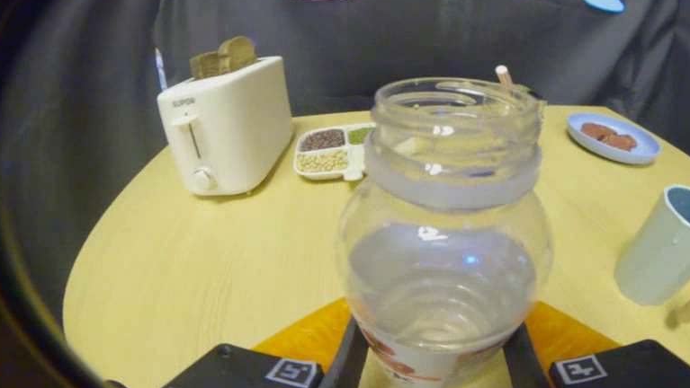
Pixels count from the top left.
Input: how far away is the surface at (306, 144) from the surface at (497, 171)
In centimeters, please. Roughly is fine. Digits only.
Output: 39
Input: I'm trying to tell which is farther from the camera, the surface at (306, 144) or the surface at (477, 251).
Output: surface at (306, 144)
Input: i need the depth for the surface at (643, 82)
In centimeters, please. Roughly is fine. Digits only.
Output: 51
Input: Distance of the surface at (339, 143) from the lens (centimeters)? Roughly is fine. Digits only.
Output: 42
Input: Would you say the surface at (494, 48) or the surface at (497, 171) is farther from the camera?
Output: surface at (494, 48)
